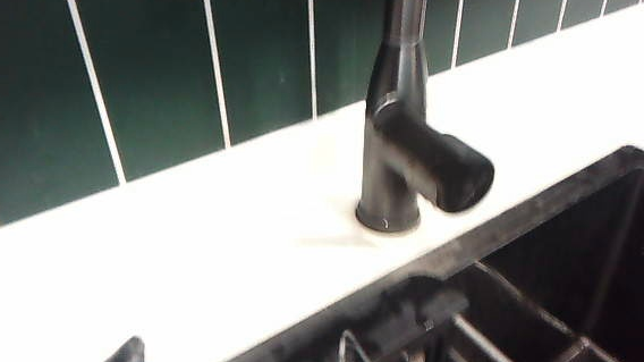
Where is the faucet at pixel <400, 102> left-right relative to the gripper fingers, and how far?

About 76 millimeters to the right.

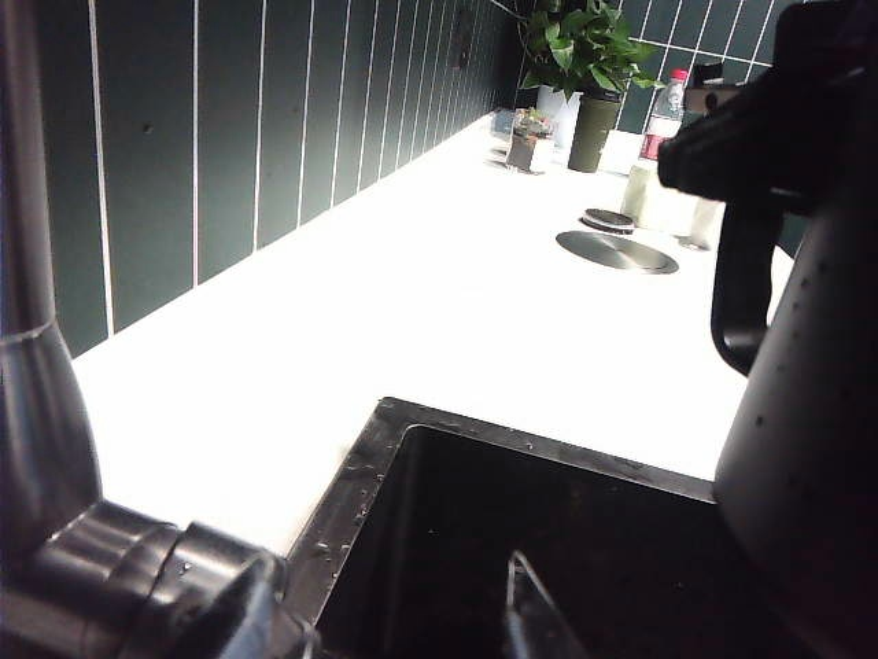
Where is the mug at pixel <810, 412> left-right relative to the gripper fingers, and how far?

About 70 millimeters to the right.

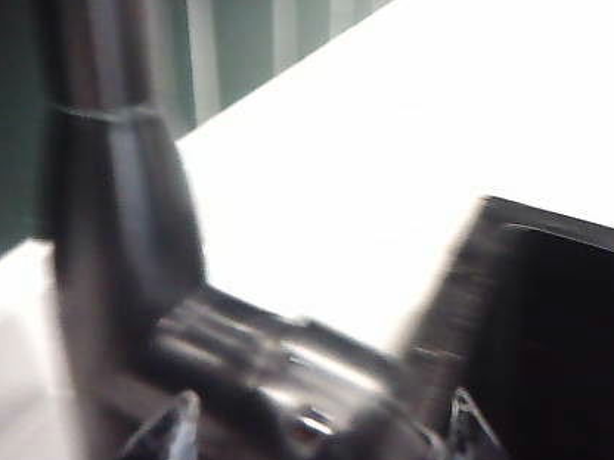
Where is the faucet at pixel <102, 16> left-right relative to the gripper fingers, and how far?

About 48 millimeters to the left.

